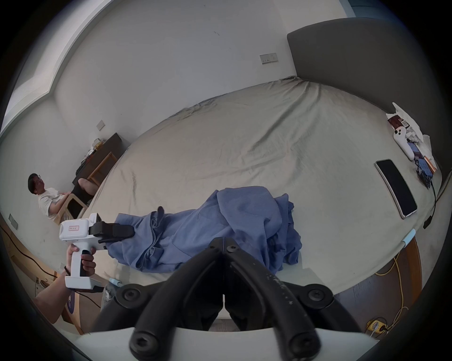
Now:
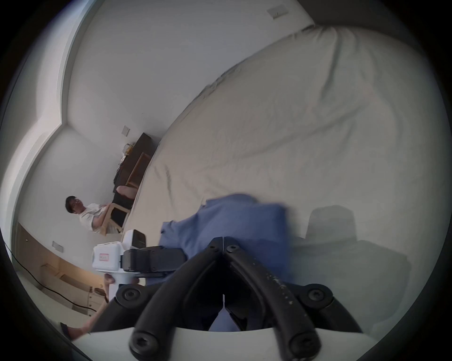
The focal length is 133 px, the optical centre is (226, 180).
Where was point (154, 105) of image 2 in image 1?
[134, 110]
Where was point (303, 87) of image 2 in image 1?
[247, 137]
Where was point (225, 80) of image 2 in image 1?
[200, 110]
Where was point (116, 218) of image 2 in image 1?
[72, 210]
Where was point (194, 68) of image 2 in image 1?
[179, 88]
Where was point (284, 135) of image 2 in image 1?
[220, 169]
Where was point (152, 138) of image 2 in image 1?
[123, 141]
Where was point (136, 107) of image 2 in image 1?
[118, 106]
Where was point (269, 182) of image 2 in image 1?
[203, 195]
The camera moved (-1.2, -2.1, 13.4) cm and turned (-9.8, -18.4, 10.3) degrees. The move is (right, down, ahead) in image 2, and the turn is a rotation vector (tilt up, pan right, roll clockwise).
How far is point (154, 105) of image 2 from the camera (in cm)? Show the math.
In image 1: (134, 110)
Lens distortion: too large to triangulate
Depth by eye ≈ 120.0 cm
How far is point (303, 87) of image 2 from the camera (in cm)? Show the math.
In image 1: (247, 137)
Lens distortion: too large to triangulate
Depth by eye ≈ 21.4 cm
